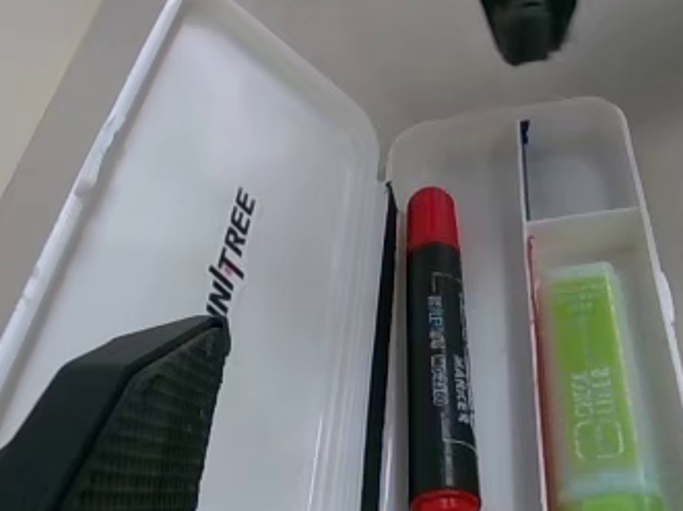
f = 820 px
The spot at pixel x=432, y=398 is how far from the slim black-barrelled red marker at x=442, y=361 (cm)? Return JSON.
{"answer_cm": 1.3}

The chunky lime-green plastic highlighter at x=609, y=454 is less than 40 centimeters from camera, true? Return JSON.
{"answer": true}

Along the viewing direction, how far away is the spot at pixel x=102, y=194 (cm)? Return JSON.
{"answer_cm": 21.5}

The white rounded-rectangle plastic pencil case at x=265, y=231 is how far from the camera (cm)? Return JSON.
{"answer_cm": 25.6}

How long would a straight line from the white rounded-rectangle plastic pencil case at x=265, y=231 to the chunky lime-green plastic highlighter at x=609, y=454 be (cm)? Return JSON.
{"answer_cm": 12.2}

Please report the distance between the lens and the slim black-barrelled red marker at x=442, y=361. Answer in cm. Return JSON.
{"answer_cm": 23.7}

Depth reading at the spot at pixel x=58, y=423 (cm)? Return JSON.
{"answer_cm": 7.1}

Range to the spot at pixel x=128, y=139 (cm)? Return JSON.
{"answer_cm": 23.0}

